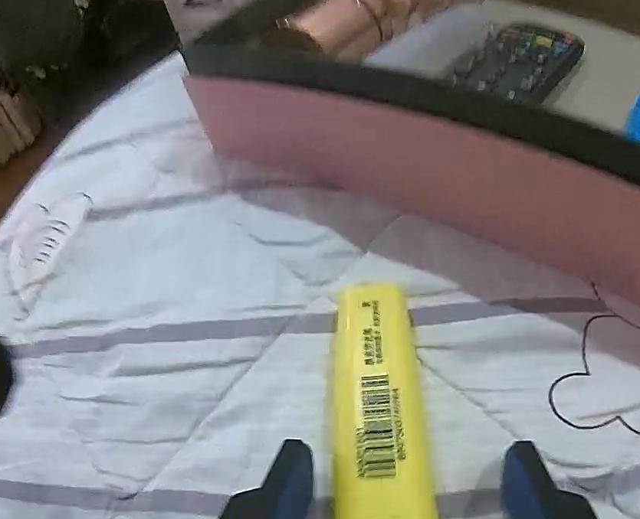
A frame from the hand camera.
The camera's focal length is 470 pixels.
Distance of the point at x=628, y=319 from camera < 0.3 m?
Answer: Yes
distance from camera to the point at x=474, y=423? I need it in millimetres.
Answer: 120 mm
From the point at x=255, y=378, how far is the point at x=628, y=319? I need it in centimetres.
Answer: 12.2 cm
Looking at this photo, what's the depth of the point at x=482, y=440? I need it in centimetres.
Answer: 11.7 cm
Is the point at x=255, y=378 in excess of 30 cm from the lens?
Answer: No
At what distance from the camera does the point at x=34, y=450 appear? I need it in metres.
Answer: 0.144 m
